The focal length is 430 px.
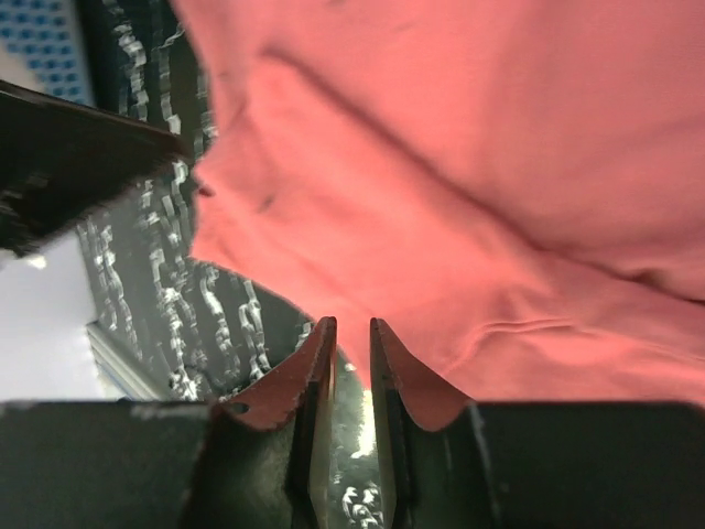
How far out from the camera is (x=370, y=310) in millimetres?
238

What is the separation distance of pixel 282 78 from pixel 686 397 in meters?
0.220

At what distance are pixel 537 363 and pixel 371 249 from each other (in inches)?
3.67

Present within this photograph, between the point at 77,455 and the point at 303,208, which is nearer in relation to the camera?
the point at 77,455

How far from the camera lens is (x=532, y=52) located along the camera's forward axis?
148 millimetres

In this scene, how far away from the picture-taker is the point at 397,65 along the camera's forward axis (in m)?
0.181

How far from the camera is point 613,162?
14.3cm

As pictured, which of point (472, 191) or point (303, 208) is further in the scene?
point (303, 208)

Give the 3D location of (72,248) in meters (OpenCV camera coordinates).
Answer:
(-0.404, -0.029, 0.605)

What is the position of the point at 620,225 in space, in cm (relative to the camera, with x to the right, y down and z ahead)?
(9.1, -1.5, 14.7)

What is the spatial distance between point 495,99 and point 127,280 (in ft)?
1.538

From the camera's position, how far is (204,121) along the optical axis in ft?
0.980

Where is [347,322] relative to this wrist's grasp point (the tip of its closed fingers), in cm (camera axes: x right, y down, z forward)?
(-0.4, 1.1, 10.2)

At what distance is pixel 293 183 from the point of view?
0.762 feet

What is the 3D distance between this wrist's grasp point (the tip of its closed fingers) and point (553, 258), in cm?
8.1

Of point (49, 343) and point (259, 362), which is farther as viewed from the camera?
point (49, 343)

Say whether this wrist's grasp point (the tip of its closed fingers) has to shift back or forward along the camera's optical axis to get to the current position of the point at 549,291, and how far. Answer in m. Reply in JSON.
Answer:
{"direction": "forward", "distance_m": 0.021}

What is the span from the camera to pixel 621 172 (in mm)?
142

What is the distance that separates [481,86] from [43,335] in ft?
2.360

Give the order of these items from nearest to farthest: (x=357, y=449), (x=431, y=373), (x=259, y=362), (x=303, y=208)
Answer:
(x=431, y=373) → (x=303, y=208) → (x=357, y=449) → (x=259, y=362)

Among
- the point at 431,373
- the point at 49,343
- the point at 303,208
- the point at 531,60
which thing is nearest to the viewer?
the point at 431,373

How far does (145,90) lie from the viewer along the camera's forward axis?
0.336m

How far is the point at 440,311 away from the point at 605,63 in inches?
4.65

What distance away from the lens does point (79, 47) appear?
0.365 meters

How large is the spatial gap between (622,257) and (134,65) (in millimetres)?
360

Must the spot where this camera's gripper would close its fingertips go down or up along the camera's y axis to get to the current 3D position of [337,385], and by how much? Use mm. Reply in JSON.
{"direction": "down", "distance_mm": 60}

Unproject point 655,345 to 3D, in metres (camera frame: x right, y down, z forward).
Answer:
(0.103, 0.026, 0.147)
